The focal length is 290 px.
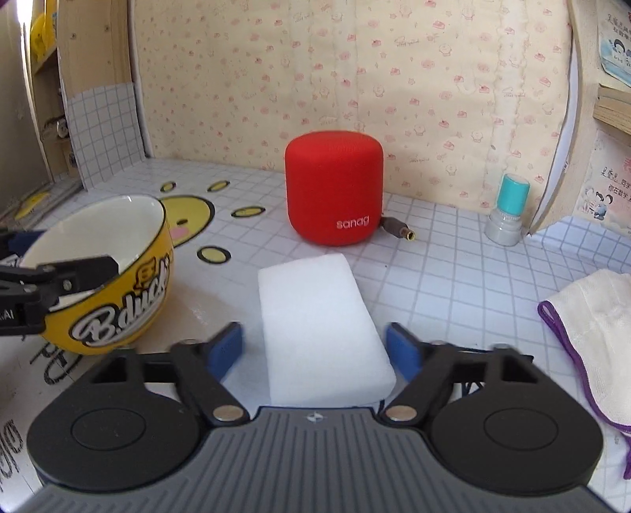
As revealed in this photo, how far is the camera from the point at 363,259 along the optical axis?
0.229m

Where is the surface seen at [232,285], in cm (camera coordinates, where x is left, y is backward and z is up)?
(6.1, -20.5, -2.0)

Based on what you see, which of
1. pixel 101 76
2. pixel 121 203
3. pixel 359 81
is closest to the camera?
pixel 121 203

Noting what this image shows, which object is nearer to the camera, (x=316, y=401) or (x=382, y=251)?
(x=316, y=401)

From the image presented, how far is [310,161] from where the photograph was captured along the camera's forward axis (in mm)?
196

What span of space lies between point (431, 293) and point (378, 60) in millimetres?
222

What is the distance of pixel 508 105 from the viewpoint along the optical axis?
20.8 centimetres

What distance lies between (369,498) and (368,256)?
204 millimetres

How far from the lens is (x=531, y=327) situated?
163 mm

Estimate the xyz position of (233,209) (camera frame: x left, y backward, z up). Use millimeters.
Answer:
(86, -293, 49)

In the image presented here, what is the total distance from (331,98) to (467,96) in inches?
5.59

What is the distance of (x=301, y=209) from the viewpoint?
22.3cm

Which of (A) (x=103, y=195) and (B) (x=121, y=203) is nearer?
(B) (x=121, y=203)

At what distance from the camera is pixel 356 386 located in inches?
4.15

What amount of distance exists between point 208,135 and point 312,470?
1.422 feet

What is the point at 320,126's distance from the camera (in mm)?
311

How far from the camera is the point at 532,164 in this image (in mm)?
229

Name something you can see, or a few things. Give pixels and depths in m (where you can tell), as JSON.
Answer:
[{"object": "white sponge block", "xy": [316, 324]}, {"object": "small teal-capped bottle", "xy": [508, 213], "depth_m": 0.228}]
